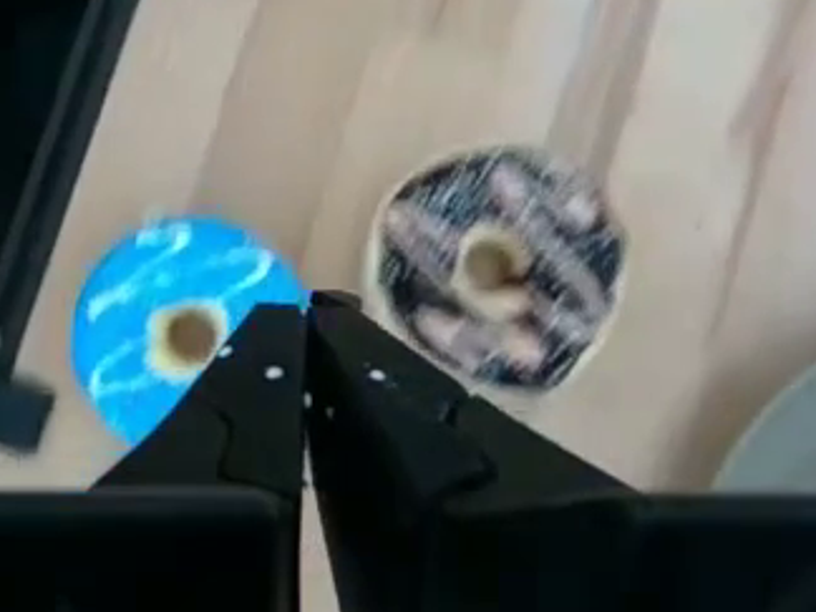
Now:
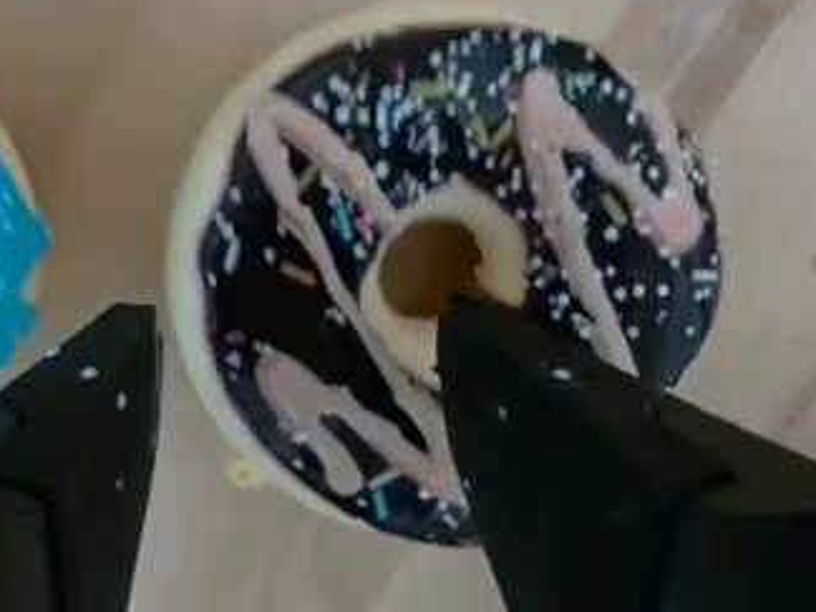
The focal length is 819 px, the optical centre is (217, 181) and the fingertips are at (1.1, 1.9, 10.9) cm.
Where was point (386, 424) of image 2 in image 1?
[485, 333]
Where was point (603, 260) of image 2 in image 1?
[557, 236]
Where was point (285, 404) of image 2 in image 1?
[437, 332]
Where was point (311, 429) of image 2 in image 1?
[451, 339]
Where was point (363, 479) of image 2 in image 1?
[482, 362]
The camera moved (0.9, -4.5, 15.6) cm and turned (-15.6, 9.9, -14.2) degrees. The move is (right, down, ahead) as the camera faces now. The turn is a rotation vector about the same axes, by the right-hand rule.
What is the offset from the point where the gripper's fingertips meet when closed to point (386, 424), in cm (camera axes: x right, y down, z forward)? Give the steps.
Same point in image 1: (485, 333)
Lens distortion: small
With the camera's turn undone = (485, 333) rotated by (15.6, -9.9, 14.2) degrees = (316, 149)
Disparity in y = 149 - 424 = -275 px
Pixels from centre = 149 - 181 = -32 px
Depth = (focal length * move down - pixels from centre * move ahead) / disparity = (819 * (-4.5) - (-32) * 15.6) / (-275) = (-3685.5 - (-499.2)) / (-275) = -3186.3 / (-275) = 11.6 cm
Right of the camera = (x - centre x) * depth / focal length = (386 - 217) * 11.6 / 819 = 2.4 cm
Down from the camera = (y - centre y) * depth / focal length = (424 - 181) * 11.6 / 819 = 3.4 cm
From the fingertips = (right, down, depth) - fingertips = (2.4, 3.4, 11.6) - (1.1, 1.9, 10.9) = (1.3, 1.5, 0.7) cm
If I closed now, would that point be between the fingertips? maybe
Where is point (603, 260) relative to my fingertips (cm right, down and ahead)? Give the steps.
Same point in image 1: (557, 236)
Lens distortion: small
With the camera's turn undone = (557, 236) rotated by (15.6, -9.9, 14.2) degrees = (407, 77)
Disparity in x = 407 - 603 = -196 px
Pixels from centre = 407 - 217 = 190 px
Depth = (focal length * move right - pixels from centre * move ahead) / disparity = (819 * 0.9 - 190 * 15.6) / (-196) = (737.1 - 2964) / (-196) = -2226.9 / (-196) = 11.4 cm
Right of the camera = (x - centre x) * depth / focal length = (603 - 217) * 11.4 / 819 = 5.4 cm
Down from the camera = (y - centre y) * depth / focal length = (260 - 181) * 11.4 / 819 = 1.1 cm
From the fingertips = (right, down, depth) - fingertips = (5.4, 1.1, 11.4) - (1.1, 1.9, 10.9) = (4.3, -0.8, 0.5) cm
If I closed now, would that point be between the fingertips? maybe
